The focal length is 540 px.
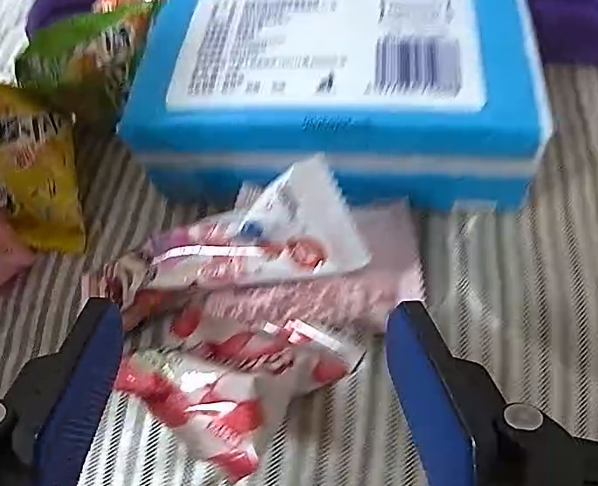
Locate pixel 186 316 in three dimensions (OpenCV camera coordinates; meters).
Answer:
(-0.042, 0.028, 0.201)

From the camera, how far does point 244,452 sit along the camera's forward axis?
155mm

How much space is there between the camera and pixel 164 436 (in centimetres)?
19.2

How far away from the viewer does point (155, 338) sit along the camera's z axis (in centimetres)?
20.9

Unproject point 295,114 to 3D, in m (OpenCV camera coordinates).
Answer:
(-0.001, -0.043, 0.178)

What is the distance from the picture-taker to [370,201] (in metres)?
0.211

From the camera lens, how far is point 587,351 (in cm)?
18.2

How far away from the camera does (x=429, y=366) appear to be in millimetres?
96

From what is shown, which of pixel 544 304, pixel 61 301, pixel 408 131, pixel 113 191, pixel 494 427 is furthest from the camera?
pixel 113 191

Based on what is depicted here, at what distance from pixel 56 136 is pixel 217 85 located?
0.093 meters

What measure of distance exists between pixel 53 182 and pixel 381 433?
17.3 cm

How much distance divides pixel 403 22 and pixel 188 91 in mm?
85

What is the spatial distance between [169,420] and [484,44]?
0.550 feet

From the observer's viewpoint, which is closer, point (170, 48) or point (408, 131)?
point (408, 131)

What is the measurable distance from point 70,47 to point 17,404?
0.195 m

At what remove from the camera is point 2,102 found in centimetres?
20.9

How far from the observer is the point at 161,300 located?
19.2cm

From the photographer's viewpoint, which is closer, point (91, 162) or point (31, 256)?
point (31, 256)

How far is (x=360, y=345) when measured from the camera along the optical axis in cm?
19.7

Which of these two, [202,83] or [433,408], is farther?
[202,83]

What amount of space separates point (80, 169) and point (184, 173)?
7.8cm

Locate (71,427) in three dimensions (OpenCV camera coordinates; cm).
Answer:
(-3.7, 3.2, 8.2)

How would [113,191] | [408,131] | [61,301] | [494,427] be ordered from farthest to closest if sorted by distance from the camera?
[113,191], [61,301], [408,131], [494,427]
